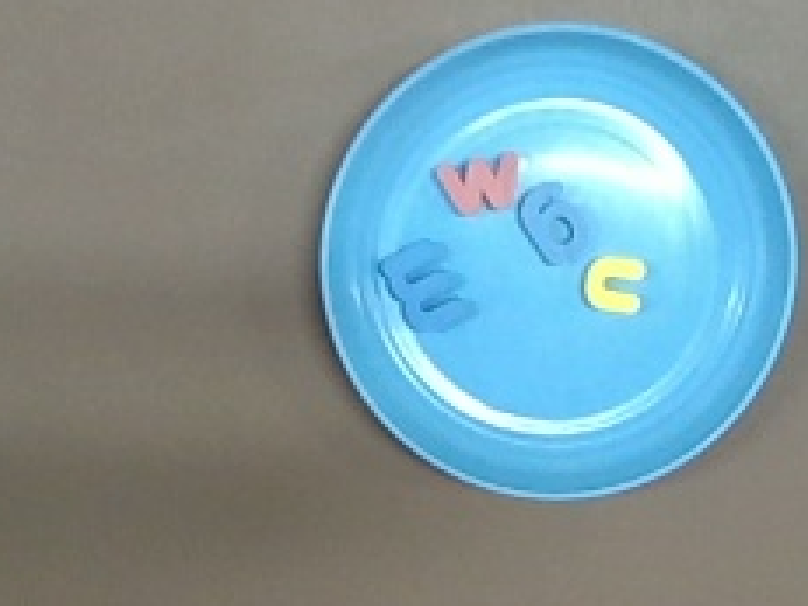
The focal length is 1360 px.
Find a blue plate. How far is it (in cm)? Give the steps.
Pixel: (557, 243)
Edges: (559, 26), (559, 499)
Apparent size = 499 − 26 = 473 px
Actual size ≈ 19.8 cm
Depth = focal length × actual size / apparent size = 1360 × 19.8 / 473 = 56.9 cm
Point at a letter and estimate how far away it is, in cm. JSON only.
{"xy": [603, 295], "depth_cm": 58.3}
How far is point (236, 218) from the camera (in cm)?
57.8
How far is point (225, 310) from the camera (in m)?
0.58
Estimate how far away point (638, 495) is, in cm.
59.3
